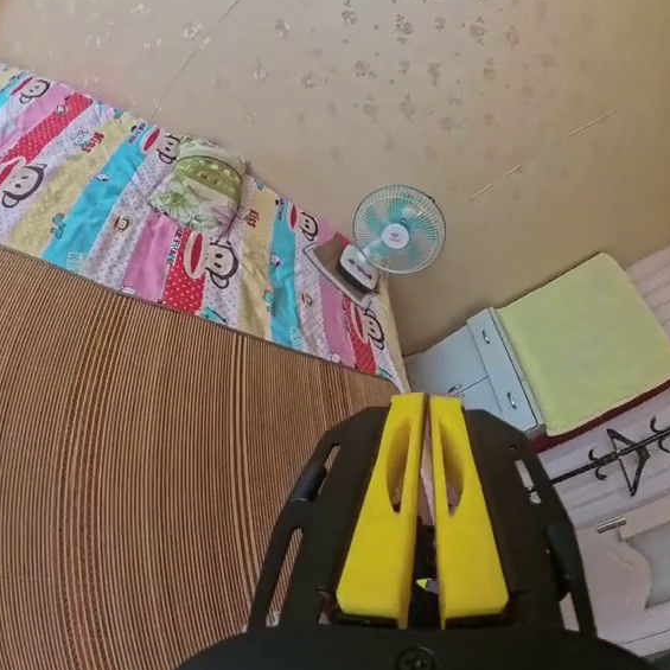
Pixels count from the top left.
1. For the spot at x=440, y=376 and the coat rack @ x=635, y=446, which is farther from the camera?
The spot at x=440, y=376.
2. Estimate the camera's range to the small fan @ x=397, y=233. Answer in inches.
60.0 in.
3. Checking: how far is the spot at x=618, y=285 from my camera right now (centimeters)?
189.0 cm.
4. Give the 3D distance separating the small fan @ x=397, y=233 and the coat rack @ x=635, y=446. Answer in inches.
82.9 in.
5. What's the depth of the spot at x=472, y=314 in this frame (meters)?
2.579 m.
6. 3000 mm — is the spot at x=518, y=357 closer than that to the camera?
Yep.
